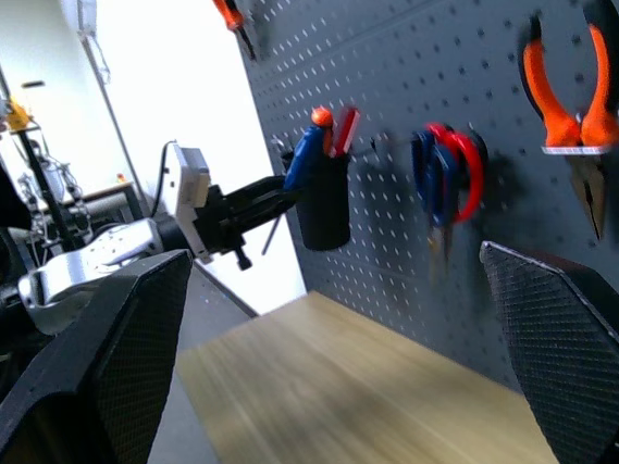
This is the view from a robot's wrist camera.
**Question:** Distance of pixel (x=293, y=190) from the lens? Roughly is fine.
**Answer:** approx. 425 millimetres

**Question:** How far does pixel (x=542, y=325) sit from pixel (x=155, y=412)? Roughly is fine.
**Answer:** approx. 74 millimetres

**Question:** How far are pixel (x=348, y=42) and pixel (x=602, y=334) from each other? Roughly is fine.
**Answer:** approx. 470 millimetres

**Question:** Estimate the true distance between pixel (x=293, y=190) and pixel (x=298, y=110). Roughly is fine.
**Answer:** approx. 248 millimetres

**Question:** What's the camera's distance to pixel (x=239, y=452)? Roughly is fine.
**Answer:** approx. 467 millimetres

**Question:** Would you say pixel (x=602, y=334) lies more than 30 millimetres from where the camera is? Yes or no?
**Answer:** yes

**Question:** Work out which of pixel (x=348, y=42) and pixel (x=298, y=110) is closer to the camera.
**Answer:** pixel (x=348, y=42)

